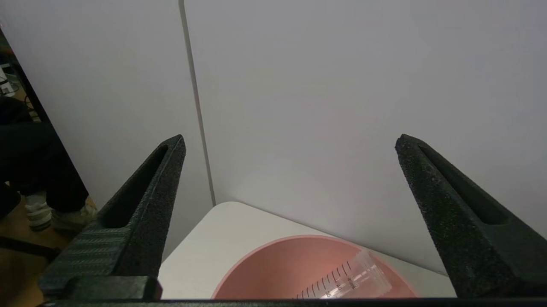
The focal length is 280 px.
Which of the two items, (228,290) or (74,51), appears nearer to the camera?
(228,290)

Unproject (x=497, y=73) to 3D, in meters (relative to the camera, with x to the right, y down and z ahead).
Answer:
(0.142, -0.049, 0.171)

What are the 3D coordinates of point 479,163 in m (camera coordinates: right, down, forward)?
(0.158, 0.009, 0.206)

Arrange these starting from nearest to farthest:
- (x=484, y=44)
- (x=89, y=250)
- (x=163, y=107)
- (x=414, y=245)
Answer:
(x=89, y=250) < (x=484, y=44) < (x=414, y=245) < (x=163, y=107)

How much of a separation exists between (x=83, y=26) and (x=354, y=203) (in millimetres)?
358

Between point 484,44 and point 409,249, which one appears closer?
point 484,44

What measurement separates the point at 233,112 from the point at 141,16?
127mm

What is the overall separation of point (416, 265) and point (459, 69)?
0.21 meters

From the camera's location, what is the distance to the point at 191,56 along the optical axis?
0.27m

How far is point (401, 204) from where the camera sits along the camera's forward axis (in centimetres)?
25.8

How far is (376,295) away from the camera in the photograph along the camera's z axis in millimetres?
210

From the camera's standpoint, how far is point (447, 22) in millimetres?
168

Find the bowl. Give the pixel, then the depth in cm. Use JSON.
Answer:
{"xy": [265, 260], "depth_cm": 22.0}

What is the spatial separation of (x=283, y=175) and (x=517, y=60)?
210 mm

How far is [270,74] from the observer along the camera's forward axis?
0.24m

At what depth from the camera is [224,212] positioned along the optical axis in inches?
13.97

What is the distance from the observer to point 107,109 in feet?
1.26

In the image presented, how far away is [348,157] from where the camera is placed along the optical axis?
0.26 metres

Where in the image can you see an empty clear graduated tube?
[346, 281]
